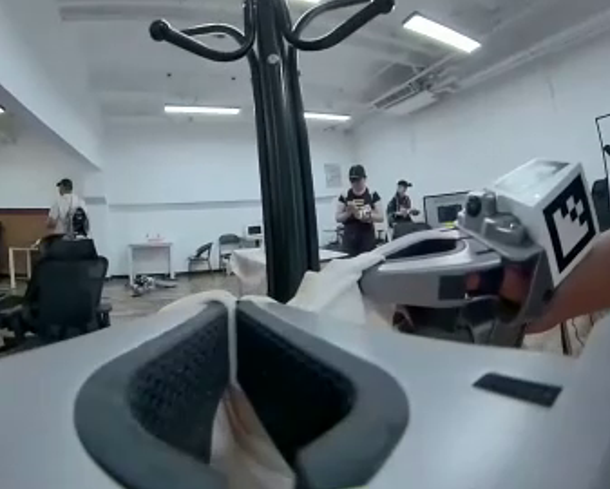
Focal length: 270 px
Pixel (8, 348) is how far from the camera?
That's 1.42 m.
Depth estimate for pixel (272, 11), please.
About 0.23 m.
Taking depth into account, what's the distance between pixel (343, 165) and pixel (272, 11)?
The distance is about 6.02 m.
